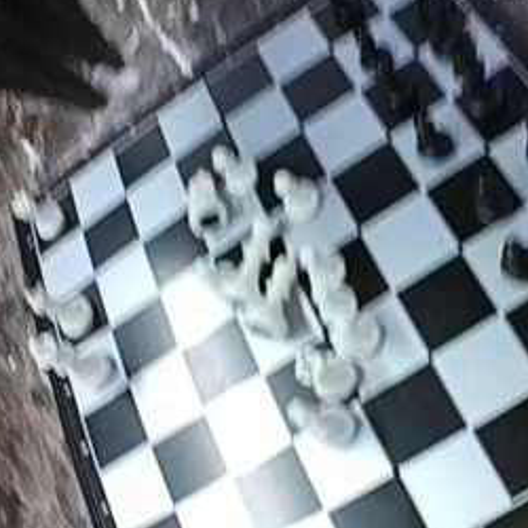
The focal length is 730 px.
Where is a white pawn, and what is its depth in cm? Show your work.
Position in the image: (298, 193)
Endpoints: (289, 172), (309, 219)
Size in pixels = sqrt((309 - 289)^2 + (219 - 172)^2) = 51 px
Actual size ≈ 2.2 cm
Depth = focal length * actual size / size in pixels = 730 * 2.2 / 51 = 31.5 cm
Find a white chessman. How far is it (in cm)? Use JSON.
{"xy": [237, 172], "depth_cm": 32.7}
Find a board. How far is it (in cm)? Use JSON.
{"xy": [482, 442], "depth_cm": 25.7}
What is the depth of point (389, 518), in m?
0.26
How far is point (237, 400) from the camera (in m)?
0.30
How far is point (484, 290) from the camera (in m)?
0.28
